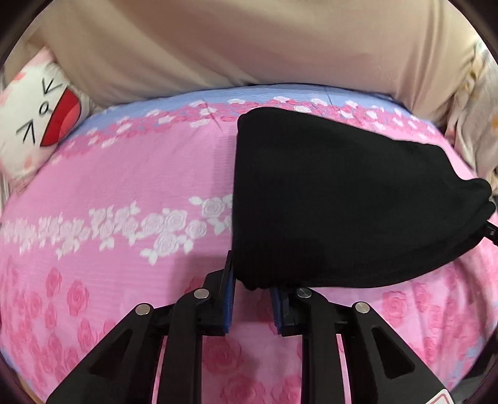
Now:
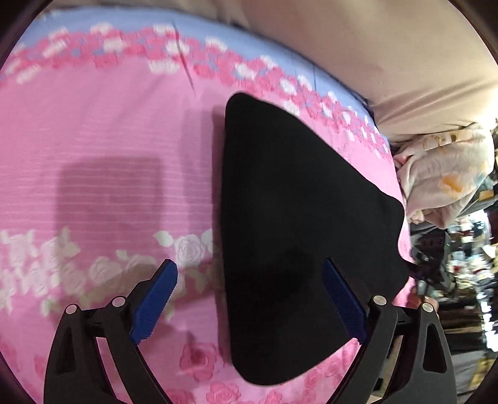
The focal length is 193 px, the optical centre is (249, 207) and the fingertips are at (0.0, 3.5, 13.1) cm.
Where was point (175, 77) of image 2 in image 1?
[207, 126]
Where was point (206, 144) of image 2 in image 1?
[230, 152]
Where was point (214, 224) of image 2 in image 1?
[234, 191]
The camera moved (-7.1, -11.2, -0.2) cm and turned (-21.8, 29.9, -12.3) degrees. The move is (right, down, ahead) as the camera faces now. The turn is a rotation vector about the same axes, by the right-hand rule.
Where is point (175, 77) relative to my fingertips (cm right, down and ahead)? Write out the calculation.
In image 1: (207, 126)
Lens distortion: too large to triangulate
Depth by eye ≈ 16.4 cm
Right of the camera ≈ -8.1 cm
Down from the camera ≈ -14.2 cm
Offset = (right, down, depth) - fingertips = (-8.1, -14.2, 16.4) - (0.0, 3.5, 13.1) = (-8.1, -17.7, 3.3) cm
Between the fingers? no
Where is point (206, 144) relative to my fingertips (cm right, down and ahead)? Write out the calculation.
In image 1: (230, 152)
Lens distortion: small
With the camera's turn undone = (230, 152) rotated by (21.8, -29.9, 12.3) degrees = (120, 11)
Shift in y = 11 - 144 = -133 px
Pixels from centre = 11 - 207 = -196 px
Depth = (focal length × move down - pixels from centre × move ahead) / shift = (193 × (-11.2) - (-196) × (-0.2)) / (-133) = (-2161.6 - 39.2) / (-133) = -2200.8 / (-133) = 16.5 cm
Right of the camera ≈ -3.9 cm
Down from the camera ≈ -5.8 cm
Offset = (right, down, depth) - fingertips = (-3.9, -5.8, 16.5) - (0.0, 3.5, 13.1) = (-3.9, -9.3, 3.4) cm
Between the fingers? no
